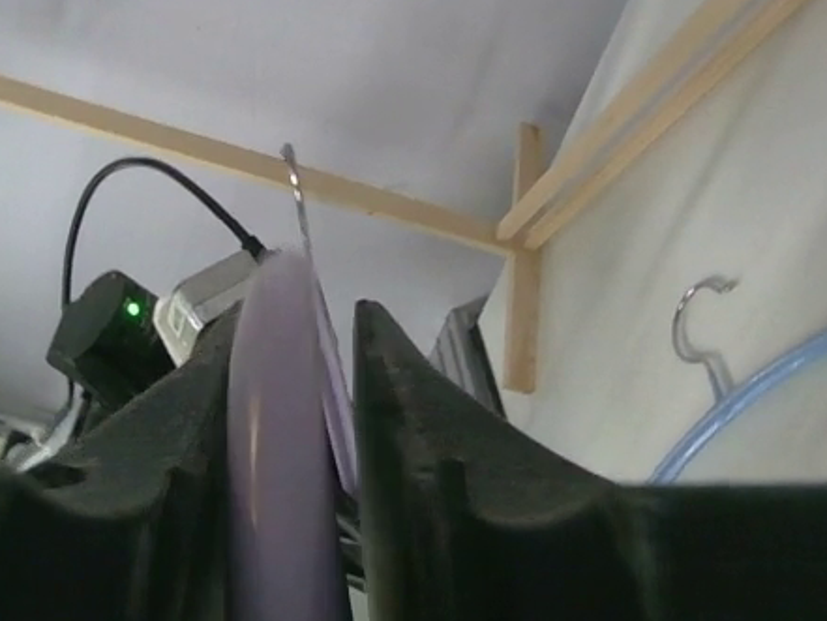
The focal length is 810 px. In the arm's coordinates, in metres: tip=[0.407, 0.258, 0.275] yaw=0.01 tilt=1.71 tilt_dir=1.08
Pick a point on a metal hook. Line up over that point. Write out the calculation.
Metal hook: pixel (715, 284)
Spot straight below the gripper: right of the image
Gap right in the image ≈ -0.059 m
Gap up in the image ≈ 0.284 m
Image right, in the arm's axes = (cos(yaw), sin(yaw)) = (cos(0.01), sin(0.01)) = (1.000, 0.010)
Image up, in the arm's axes = (-sin(yaw), cos(yaw)) = (-0.010, 1.000)
Move = gap right × image right + gap up × image up = -0.059 × (1.000, 0.010) + 0.284 × (-0.010, 1.000) = (-0.062, 0.283) m
Target = tip + move = (0.407, 0.258) + (-0.062, 0.283) = (0.345, 0.541) m
Distance to move = √((-0.062)² + 0.283²) = 0.290 m
Lined up already (within 0.02 m)? 0.290 ≥ 0.02, so no
